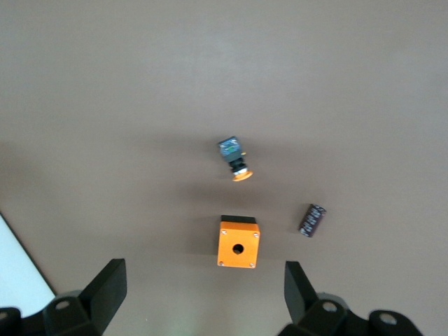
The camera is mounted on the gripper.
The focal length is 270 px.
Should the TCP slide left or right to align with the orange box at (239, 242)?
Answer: Hmm, right.
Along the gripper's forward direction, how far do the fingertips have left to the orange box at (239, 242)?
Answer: 32.5 cm or so.
